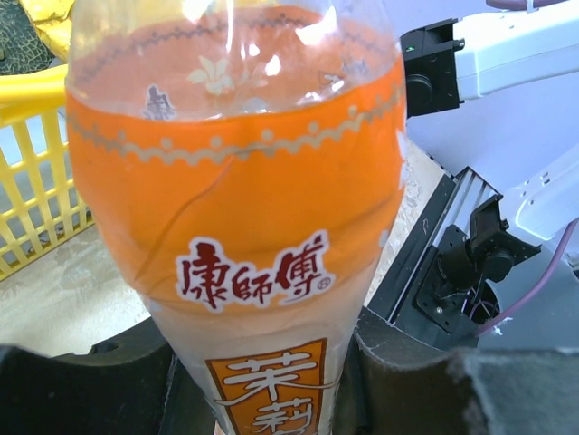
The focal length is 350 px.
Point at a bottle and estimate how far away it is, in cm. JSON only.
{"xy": [238, 127], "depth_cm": 4.5}
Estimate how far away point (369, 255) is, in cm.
6.3
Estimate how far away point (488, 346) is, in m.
0.51
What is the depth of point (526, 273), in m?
0.65
